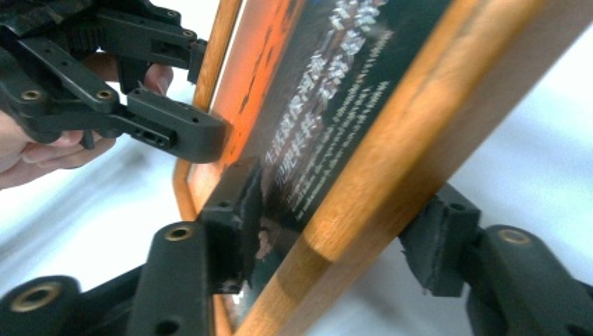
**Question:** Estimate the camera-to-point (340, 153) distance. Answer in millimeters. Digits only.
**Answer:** 75

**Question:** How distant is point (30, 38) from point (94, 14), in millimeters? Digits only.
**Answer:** 38

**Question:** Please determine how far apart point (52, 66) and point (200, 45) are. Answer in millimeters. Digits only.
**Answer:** 71

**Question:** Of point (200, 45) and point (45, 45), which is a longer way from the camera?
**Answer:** point (200, 45)

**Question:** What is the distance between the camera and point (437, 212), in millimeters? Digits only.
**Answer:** 73

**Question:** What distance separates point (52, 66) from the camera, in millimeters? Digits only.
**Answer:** 121

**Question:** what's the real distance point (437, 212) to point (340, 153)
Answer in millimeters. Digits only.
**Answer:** 27

